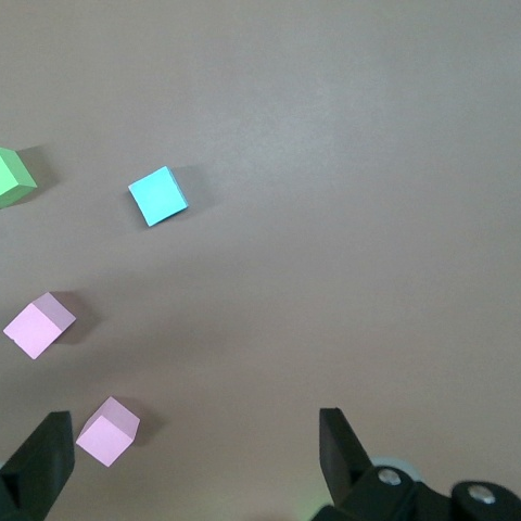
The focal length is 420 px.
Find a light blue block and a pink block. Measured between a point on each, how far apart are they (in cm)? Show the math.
Light blue block: pixel (159, 195), depth ≈ 56.3 cm
Pink block: pixel (107, 433), depth ≈ 60.5 cm
Gap in the image plane ≈ 34.6 cm
Depth gap = 60.5 − 56.3 = 4.2 cm
Total distance = √(gap in the image plane² + depth gap²) = √(34.6² + 4.2²) = 34.9 cm
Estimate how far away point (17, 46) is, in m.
0.584
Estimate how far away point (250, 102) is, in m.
0.602
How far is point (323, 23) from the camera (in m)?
0.586
